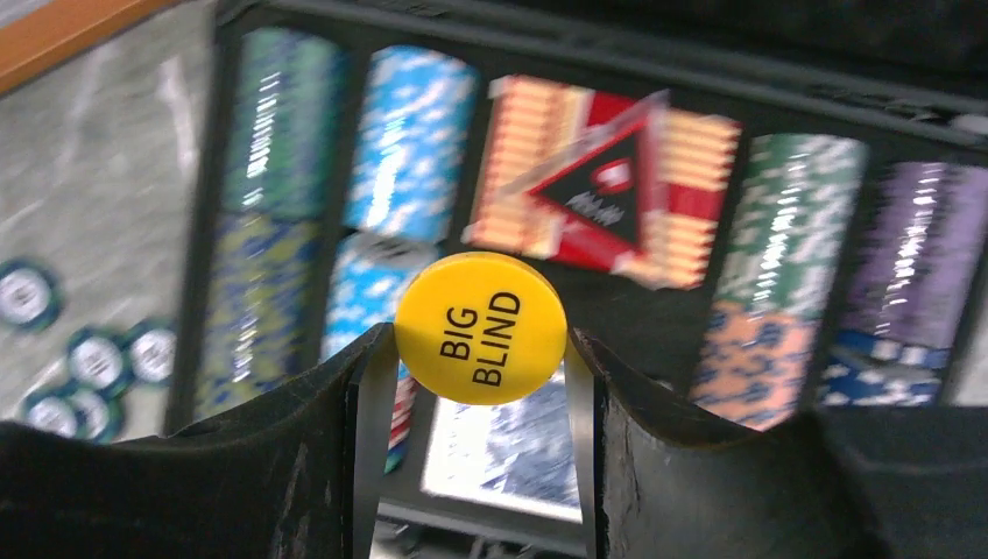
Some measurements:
In reality, the yellow token near (478, 319) is 5 centimetres wide.
